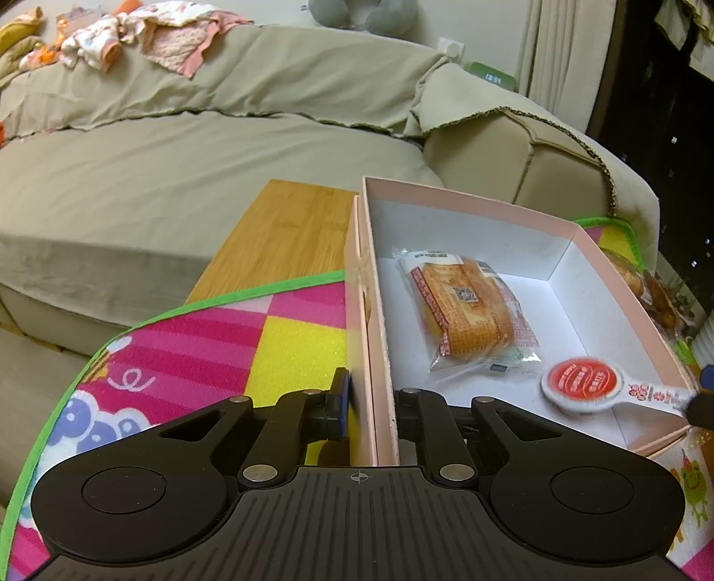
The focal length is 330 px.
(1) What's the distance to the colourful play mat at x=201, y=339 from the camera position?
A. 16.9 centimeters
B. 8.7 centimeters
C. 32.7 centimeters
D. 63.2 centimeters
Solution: A. 16.9 centimeters
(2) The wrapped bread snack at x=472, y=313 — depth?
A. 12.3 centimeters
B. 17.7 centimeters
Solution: B. 17.7 centimeters
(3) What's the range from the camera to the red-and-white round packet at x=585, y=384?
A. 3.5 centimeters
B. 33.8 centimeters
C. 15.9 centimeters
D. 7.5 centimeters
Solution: C. 15.9 centimeters
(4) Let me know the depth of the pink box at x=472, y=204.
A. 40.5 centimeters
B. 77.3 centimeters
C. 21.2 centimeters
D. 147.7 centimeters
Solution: C. 21.2 centimeters
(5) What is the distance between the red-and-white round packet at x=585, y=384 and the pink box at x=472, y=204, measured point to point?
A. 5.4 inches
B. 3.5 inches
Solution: A. 5.4 inches
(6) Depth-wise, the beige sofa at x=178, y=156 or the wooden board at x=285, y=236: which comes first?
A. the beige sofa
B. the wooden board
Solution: B. the wooden board
